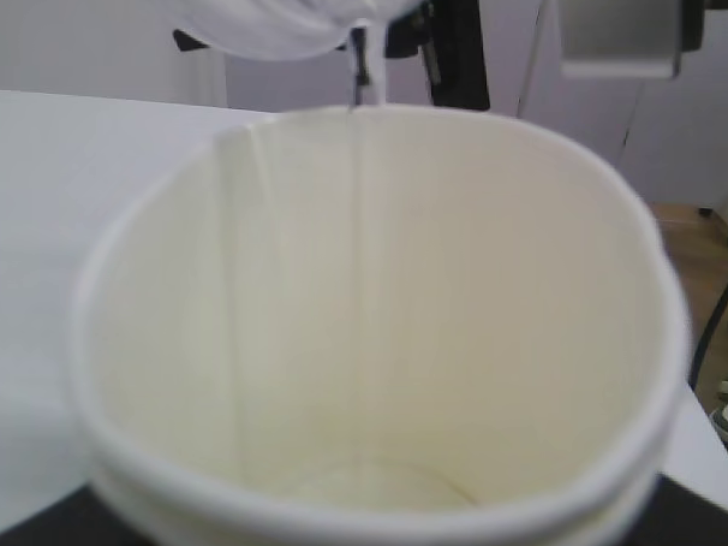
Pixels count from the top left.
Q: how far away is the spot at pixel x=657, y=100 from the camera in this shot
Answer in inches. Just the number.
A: 64.7
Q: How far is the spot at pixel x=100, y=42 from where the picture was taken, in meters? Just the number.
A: 0.870
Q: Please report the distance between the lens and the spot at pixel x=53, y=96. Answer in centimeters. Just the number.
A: 45.0
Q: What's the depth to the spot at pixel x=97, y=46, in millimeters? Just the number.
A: 870
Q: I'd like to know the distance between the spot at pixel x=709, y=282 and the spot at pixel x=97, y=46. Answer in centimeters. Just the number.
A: 153.1
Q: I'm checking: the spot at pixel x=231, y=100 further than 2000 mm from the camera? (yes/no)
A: no
